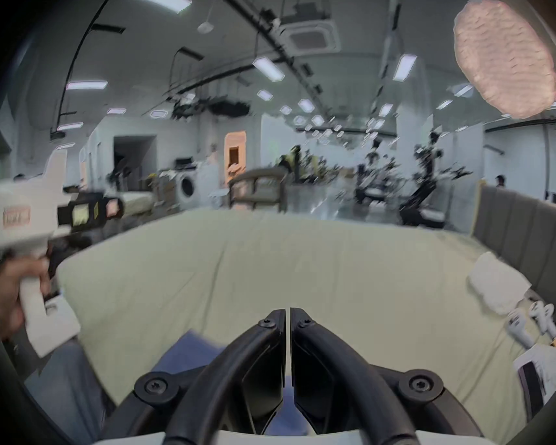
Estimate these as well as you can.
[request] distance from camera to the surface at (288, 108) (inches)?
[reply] 279.3
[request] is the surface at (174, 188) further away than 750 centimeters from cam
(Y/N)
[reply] N
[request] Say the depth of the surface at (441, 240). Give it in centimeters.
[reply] 69.5
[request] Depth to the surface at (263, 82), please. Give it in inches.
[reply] 243.1
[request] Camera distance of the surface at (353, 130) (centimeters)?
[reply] 652.7
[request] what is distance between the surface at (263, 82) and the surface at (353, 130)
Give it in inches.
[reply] 164.9
